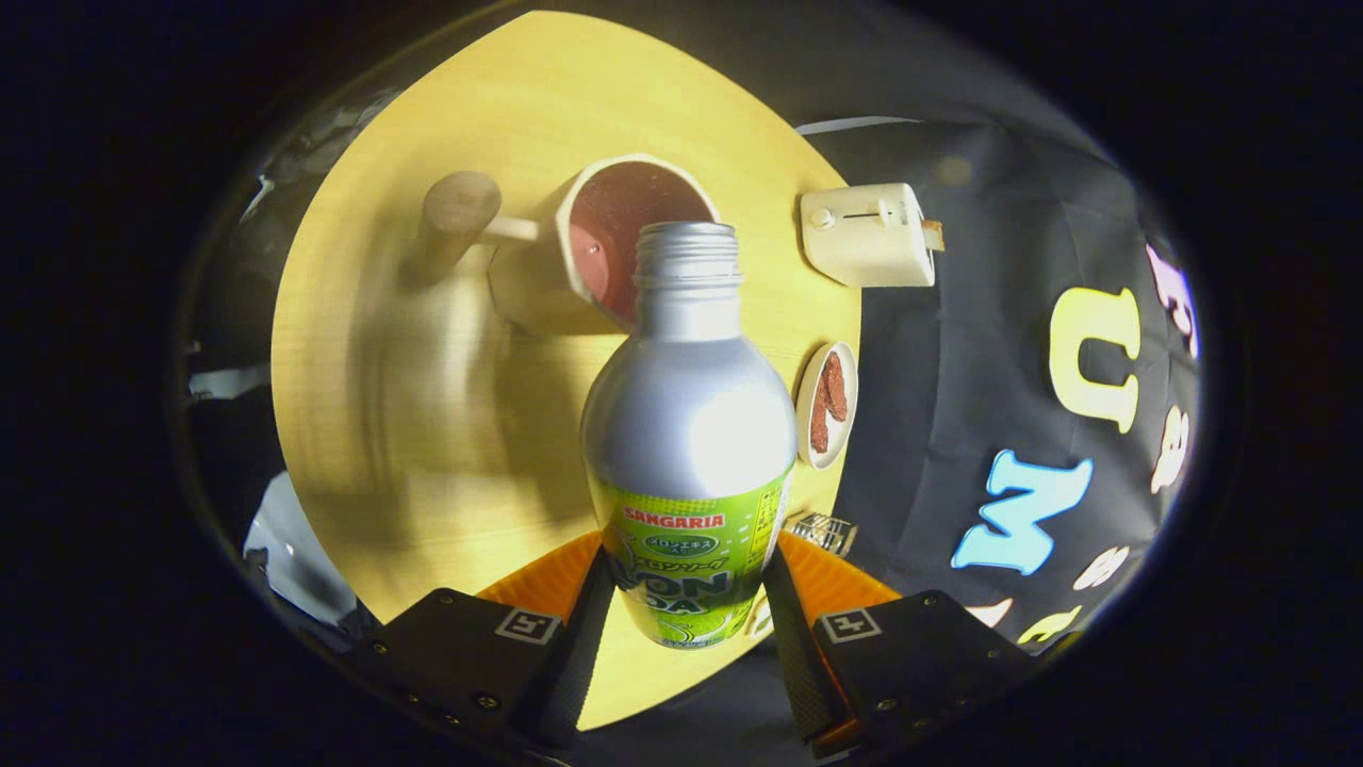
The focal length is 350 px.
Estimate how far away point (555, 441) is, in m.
0.226
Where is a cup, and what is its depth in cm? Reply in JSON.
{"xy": [597, 249], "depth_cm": 21.3}
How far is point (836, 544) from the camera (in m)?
0.432
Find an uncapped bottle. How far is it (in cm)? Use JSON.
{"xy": [687, 426], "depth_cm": 7.9}
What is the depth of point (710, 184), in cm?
30.6
